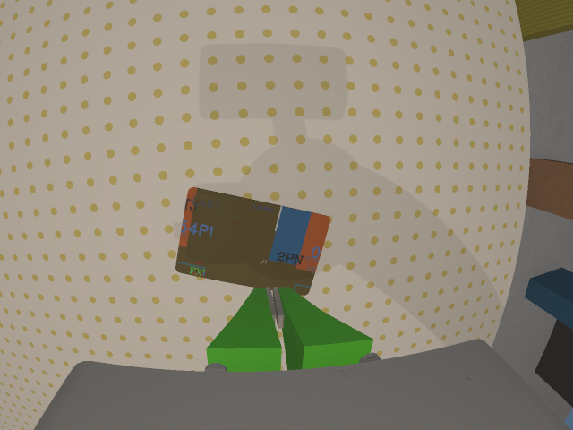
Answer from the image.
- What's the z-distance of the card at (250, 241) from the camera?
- Its depth is about 17.8 centimeters.
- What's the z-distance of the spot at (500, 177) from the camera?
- Its depth is about 19.8 centimeters.
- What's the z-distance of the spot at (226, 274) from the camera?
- Its depth is about 18.1 centimeters.
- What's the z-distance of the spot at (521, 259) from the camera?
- Its depth is about 130.7 centimeters.
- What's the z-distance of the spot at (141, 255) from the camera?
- Its depth is about 17.1 centimeters.
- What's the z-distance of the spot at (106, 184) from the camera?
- Its depth is about 15.7 centimeters.
